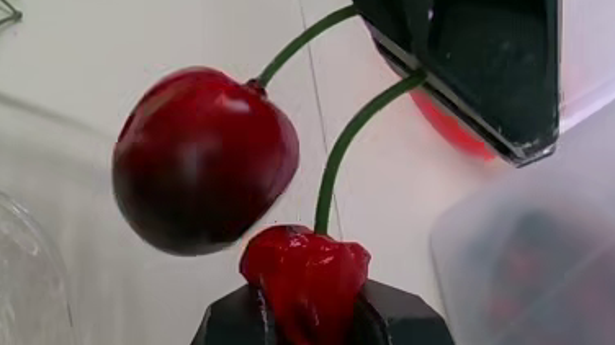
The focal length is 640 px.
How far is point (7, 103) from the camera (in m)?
0.306
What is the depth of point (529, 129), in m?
0.084
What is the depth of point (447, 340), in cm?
7.3
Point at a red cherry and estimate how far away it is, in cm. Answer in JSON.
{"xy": [206, 152], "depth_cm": 10.3}
